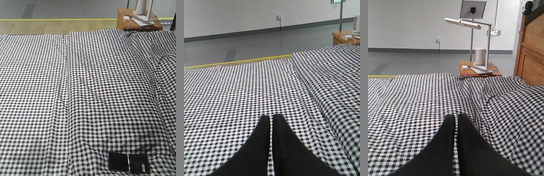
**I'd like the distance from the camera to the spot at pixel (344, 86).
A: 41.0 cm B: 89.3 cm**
B

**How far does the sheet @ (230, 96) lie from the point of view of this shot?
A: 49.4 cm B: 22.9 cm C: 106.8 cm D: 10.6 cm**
C

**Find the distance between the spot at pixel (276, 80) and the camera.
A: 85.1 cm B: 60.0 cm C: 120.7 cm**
C

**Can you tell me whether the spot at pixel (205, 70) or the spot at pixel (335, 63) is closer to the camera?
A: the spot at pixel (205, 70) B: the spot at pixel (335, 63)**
B

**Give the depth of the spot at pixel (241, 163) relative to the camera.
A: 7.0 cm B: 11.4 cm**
A

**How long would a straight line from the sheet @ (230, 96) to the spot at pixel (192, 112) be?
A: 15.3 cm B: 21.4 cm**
B

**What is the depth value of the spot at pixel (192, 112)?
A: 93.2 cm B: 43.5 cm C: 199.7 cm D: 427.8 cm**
A

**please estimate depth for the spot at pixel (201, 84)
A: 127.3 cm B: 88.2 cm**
A

